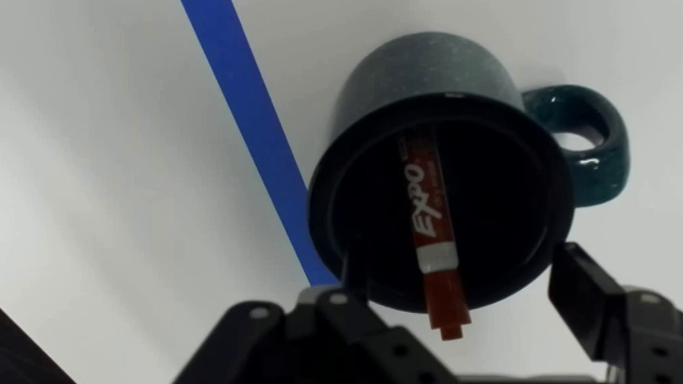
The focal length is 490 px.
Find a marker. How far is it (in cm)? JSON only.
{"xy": [434, 233], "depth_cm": 20.4}
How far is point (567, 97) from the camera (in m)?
0.23
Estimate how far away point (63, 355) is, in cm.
39.4
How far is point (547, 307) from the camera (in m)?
0.34
